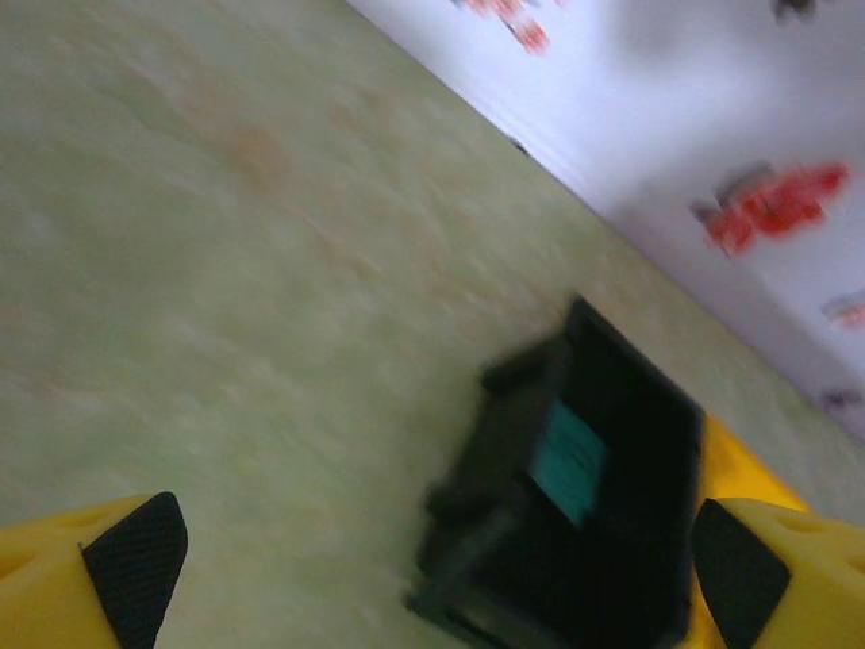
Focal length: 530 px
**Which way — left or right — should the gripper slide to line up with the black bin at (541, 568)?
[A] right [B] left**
A

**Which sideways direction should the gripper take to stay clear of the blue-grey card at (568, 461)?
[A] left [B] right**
A

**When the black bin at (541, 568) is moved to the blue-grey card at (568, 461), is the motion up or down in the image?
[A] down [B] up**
B

